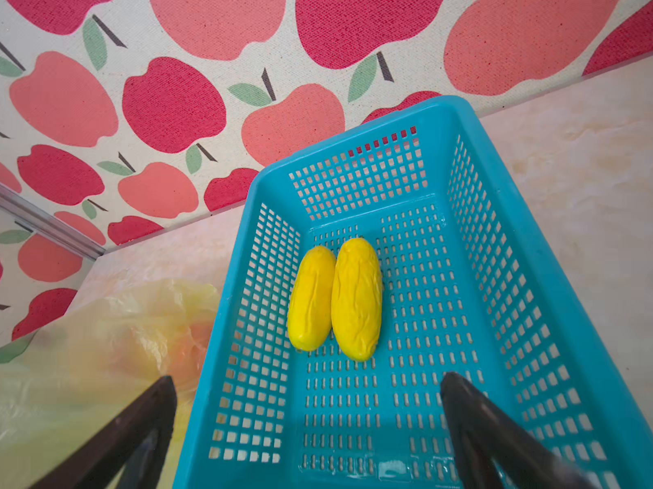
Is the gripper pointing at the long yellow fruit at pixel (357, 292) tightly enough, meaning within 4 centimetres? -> nope
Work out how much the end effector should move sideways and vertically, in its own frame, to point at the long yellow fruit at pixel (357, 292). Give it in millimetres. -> 51 right and 84 down
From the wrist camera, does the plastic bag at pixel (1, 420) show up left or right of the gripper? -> left
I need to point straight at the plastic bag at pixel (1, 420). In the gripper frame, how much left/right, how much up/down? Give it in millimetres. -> 228 left and 118 down
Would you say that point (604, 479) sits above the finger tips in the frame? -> nope
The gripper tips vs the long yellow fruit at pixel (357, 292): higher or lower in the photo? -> lower
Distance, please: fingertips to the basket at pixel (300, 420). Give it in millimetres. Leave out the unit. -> 221
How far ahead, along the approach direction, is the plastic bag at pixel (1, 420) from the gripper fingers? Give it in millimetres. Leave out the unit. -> 61
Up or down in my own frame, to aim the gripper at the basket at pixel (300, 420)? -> down
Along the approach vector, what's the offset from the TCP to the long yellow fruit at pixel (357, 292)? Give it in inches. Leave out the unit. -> 6.4
